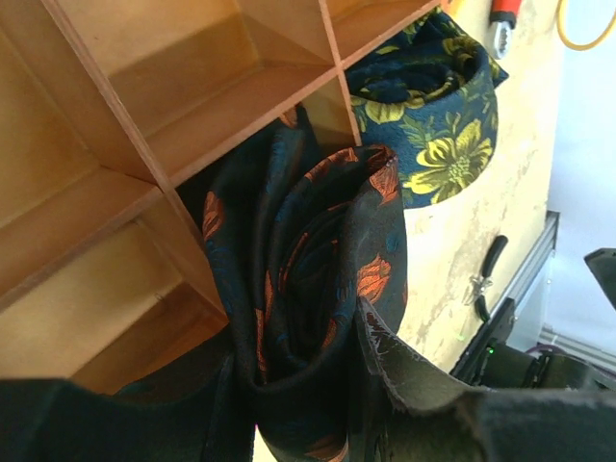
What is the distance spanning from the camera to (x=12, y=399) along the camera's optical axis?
0.04 meters

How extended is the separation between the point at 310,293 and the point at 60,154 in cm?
9.9

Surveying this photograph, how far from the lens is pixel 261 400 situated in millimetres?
98

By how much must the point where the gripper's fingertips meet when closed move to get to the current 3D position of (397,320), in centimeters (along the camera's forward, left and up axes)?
(1.7, -3.5, -1.0)

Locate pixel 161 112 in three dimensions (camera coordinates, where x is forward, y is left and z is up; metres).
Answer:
(0.166, 0.058, 0.047)

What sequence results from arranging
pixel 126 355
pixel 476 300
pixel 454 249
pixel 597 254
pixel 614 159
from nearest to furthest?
1. pixel 126 355
2. pixel 597 254
3. pixel 454 249
4. pixel 476 300
5. pixel 614 159

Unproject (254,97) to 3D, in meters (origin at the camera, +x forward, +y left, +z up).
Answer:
(0.165, 0.021, 0.053)

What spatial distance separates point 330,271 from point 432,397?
6.4cm

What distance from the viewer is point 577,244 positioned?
68.7 centimetres

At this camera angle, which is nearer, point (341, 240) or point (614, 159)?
point (341, 240)

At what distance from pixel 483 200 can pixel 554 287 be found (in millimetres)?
479

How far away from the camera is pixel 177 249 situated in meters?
0.16

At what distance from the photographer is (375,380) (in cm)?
7.9

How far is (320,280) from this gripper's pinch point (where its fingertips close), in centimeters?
2.4

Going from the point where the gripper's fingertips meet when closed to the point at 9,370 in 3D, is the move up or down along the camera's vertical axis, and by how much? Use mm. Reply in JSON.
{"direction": "down", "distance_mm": 22}

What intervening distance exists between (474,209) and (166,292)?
336 millimetres

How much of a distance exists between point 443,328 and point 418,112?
339 mm

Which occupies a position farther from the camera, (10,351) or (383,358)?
(10,351)

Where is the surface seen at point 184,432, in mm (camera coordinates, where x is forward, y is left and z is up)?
(64, 19, -31)

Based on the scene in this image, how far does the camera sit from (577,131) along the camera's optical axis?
0.57 m

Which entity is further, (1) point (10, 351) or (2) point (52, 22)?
(1) point (10, 351)

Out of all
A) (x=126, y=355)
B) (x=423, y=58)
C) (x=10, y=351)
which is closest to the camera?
(x=10, y=351)

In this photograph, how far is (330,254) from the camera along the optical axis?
0.13m

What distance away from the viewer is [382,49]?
0.23 m

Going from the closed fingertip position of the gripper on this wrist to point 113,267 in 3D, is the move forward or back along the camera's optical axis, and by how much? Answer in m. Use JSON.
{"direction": "forward", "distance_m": 0.019}

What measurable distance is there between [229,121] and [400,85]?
109 mm

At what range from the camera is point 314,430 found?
10.6 centimetres
